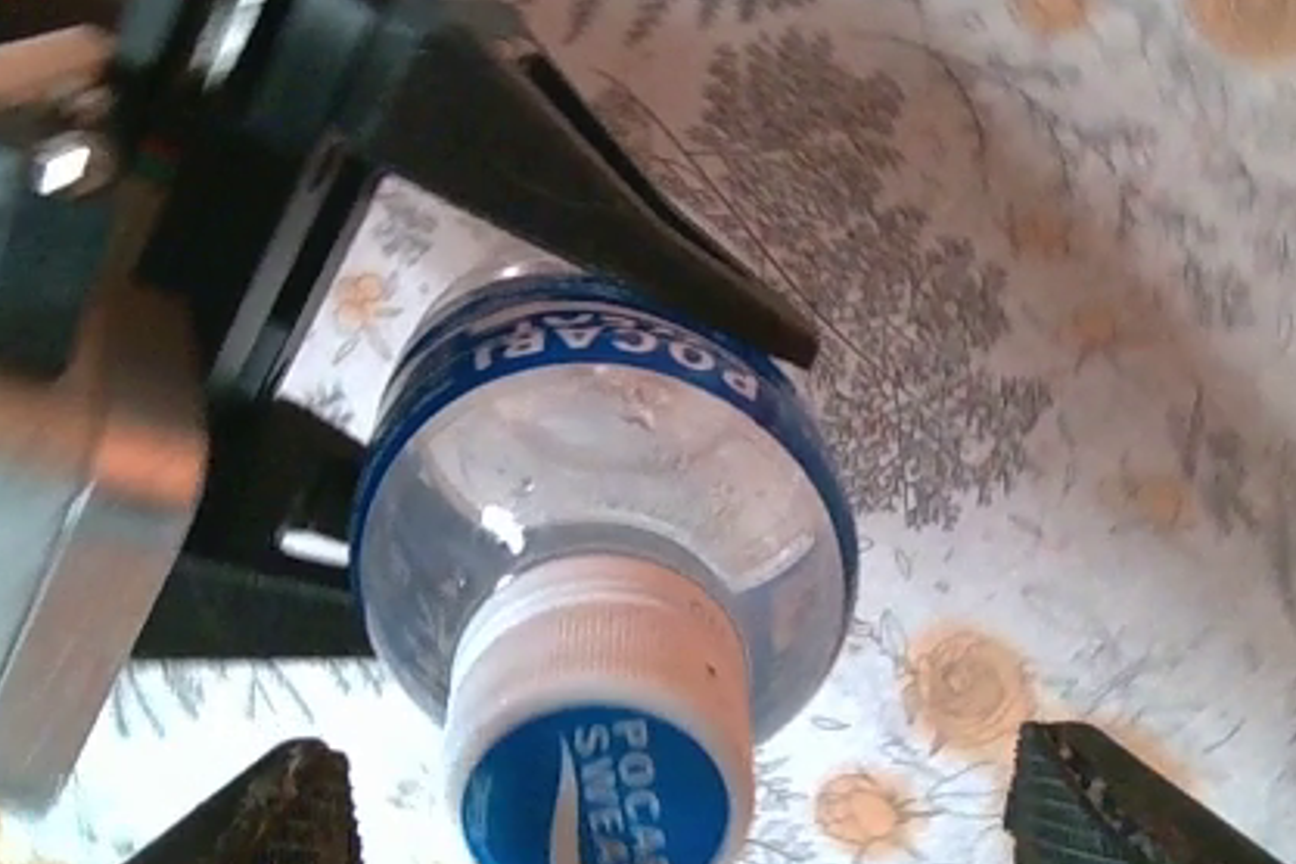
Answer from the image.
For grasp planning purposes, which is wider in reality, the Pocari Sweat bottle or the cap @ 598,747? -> the Pocari Sweat bottle
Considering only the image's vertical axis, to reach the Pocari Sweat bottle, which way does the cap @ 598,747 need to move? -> up
